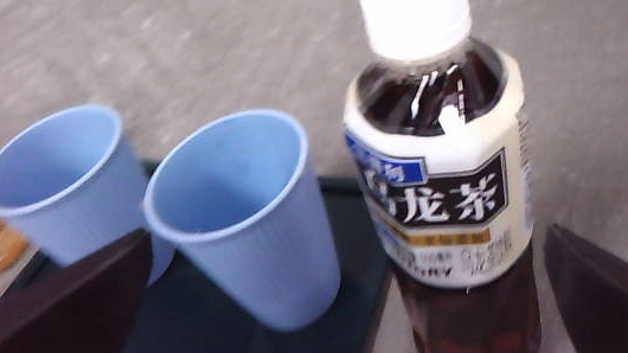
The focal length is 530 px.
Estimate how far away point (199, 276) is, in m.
0.346
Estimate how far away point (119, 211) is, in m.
0.310
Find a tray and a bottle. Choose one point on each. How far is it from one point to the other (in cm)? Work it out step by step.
Tray: at (193, 347), depth ≈ 30.9 cm
Bottle: at (434, 117), depth ≈ 15.8 cm
Gap in the image plane ≈ 17.5 cm
Depth gap = 30.9 - 15.8 = 15.1 cm
Straight-line distance = sqrt(gap in the image plane^2 + depth gap^2) = sqrt(17.5^2 + 15.1^2) = 23.1 cm
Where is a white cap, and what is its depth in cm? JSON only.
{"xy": [415, 4], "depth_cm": 14.9}
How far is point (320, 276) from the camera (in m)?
0.285
